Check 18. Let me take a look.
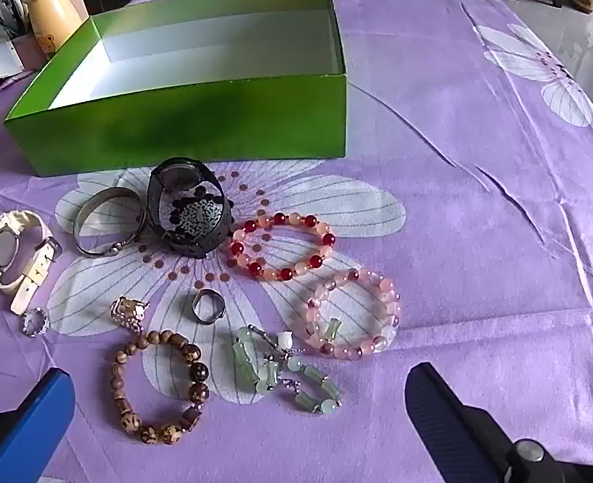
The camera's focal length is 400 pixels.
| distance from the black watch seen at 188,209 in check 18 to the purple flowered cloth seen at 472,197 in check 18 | 20.6cm |
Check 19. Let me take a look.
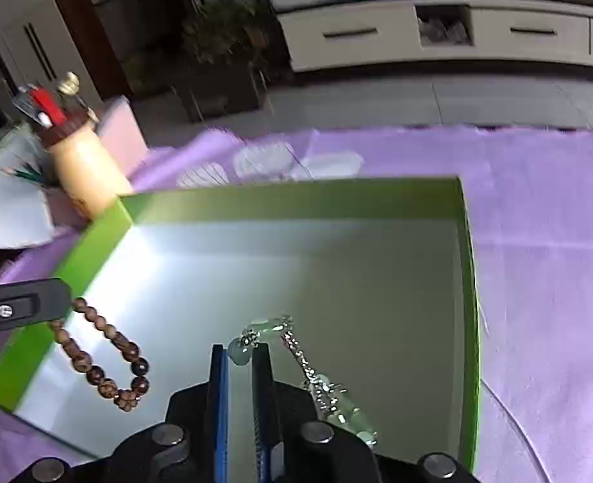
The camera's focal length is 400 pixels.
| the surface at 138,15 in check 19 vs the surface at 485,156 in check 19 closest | The surface at 485,156 in check 19 |
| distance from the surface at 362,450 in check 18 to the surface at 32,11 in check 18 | 58.9cm |
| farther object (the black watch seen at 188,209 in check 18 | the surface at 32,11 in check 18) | The surface at 32,11 in check 18 |
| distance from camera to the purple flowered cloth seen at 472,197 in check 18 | 26.8cm |
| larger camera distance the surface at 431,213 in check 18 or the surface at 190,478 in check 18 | The surface at 431,213 in check 18 |
